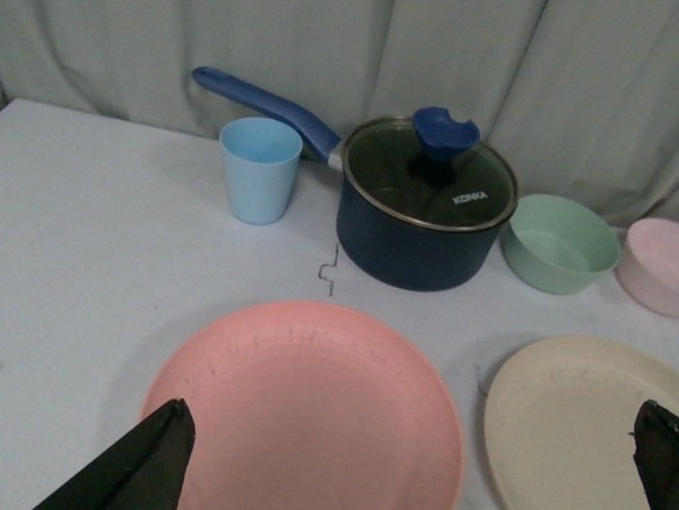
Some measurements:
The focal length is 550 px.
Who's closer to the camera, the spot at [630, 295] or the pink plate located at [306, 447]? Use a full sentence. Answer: Of the spot at [630, 295] and the pink plate located at [306, 447], the lower depth value goes to the pink plate located at [306, 447].
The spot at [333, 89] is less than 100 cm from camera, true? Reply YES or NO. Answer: YES.
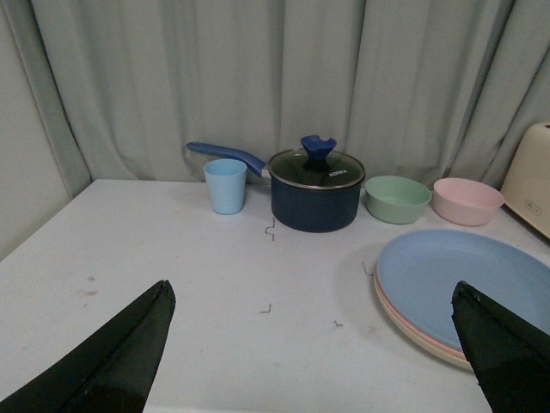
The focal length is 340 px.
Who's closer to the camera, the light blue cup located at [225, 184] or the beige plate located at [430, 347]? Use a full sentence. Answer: Of the light blue cup located at [225, 184] and the beige plate located at [430, 347], the lower depth value goes to the beige plate.
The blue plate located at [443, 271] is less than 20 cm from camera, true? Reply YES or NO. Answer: NO.
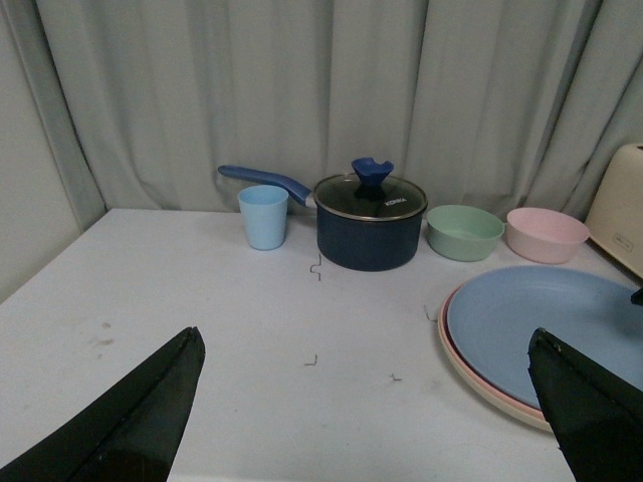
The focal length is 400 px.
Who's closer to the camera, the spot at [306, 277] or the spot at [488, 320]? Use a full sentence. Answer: Of the spot at [306, 277] and the spot at [488, 320], the lower depth value goes to the spot at [488, 320].
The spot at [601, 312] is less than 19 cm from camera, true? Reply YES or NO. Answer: NO.
